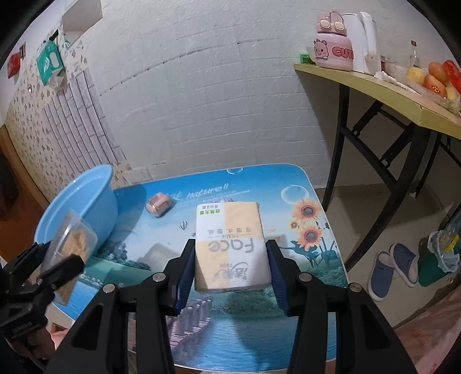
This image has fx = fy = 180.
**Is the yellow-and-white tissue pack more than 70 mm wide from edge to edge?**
No.

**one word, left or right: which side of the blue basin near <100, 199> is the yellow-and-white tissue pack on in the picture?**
Right.

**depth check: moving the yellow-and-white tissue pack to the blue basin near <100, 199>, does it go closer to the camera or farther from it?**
Farther.

